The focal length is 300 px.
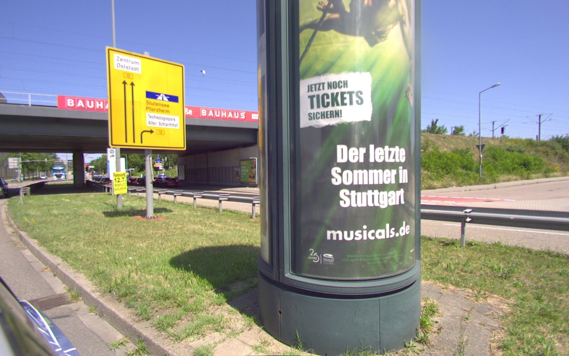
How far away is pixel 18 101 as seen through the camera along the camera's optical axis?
21928 millimetres

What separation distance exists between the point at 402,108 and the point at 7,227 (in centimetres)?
1210

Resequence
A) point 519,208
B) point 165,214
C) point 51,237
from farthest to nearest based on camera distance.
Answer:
point 165,214 > point 51,237 > point 519,208

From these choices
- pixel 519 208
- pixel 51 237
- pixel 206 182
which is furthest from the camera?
pixel 206 182

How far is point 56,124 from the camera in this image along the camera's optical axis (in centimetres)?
2463

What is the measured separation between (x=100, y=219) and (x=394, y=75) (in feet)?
32.5

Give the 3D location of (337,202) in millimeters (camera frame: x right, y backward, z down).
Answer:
(3526, -17994, 1501)

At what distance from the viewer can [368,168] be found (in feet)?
7.12

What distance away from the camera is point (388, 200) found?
2.14 meters

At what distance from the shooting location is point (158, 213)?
37.7 feet

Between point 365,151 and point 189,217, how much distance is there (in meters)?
8.87

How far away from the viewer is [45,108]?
23.5 m

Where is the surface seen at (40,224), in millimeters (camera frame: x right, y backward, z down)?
(-6752, -8345, 1302)

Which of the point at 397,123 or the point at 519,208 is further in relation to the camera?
the point at 519,208

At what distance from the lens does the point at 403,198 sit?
2.20 m

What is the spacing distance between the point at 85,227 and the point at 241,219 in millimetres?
4267

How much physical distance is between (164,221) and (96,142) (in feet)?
83.3

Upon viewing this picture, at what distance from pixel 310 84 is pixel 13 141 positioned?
35.2m

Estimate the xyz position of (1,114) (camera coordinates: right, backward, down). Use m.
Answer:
(-20.22, -21.42, -4.41)

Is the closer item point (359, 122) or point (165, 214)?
point (359, 122)

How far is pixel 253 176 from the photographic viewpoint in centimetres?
3239

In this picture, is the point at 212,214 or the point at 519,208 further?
the point at 212,214

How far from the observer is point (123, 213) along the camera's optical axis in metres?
11.3
